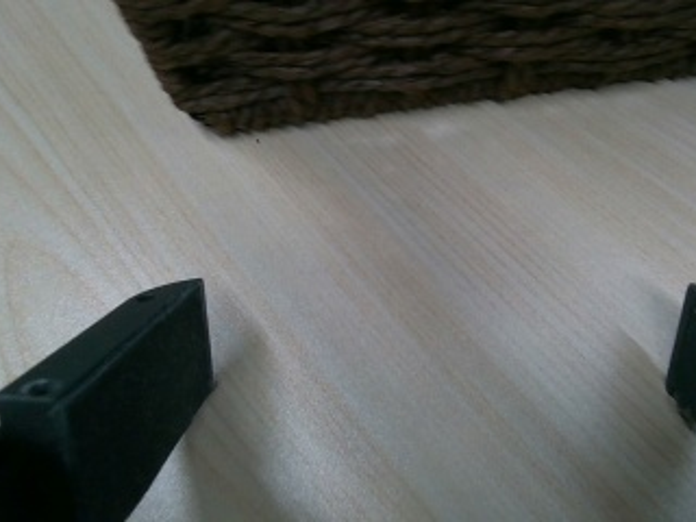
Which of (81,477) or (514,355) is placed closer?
(81,477)

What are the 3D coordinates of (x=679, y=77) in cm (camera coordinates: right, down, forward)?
(9.6, -5.3, 12.8)

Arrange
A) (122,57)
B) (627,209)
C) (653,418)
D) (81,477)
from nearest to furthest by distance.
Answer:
(81,477), (653,418), (627,209), (122,57)

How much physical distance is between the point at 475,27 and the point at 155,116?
0.088m

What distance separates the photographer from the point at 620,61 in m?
0.120

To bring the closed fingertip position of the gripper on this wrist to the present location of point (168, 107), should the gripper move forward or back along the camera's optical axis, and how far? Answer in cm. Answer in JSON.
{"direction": "forward", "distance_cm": 2.4}

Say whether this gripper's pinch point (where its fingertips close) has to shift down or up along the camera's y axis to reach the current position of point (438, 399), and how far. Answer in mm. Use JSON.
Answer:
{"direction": "down", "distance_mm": 21}

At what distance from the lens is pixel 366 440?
3.57 inches

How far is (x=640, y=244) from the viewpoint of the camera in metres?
0.105

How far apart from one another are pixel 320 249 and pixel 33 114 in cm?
9.2

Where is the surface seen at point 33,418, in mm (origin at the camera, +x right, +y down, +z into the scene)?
(-34, 17, 55)

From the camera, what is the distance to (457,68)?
0.379ft

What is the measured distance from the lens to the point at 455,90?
0.407 ft

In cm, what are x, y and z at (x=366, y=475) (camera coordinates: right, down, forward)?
(0.4, 4.0, 8.8)

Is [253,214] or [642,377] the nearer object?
[642,377]

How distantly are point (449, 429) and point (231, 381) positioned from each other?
4.5cm

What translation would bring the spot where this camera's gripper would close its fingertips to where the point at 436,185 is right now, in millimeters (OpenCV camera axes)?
(3, -25, 6)

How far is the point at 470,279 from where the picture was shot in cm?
10.4

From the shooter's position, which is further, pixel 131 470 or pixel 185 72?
pixel 185 72

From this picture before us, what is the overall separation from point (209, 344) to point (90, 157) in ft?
0.222

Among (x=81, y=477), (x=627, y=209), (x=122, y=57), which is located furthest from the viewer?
(x=122, y=57)

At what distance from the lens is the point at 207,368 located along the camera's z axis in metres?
0.095

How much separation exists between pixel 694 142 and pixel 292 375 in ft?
0.390

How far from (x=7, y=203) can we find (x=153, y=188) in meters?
0.035

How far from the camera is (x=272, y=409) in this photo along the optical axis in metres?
0.095

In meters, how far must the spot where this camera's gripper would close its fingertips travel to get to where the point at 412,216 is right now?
0.018

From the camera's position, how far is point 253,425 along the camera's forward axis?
0.094m
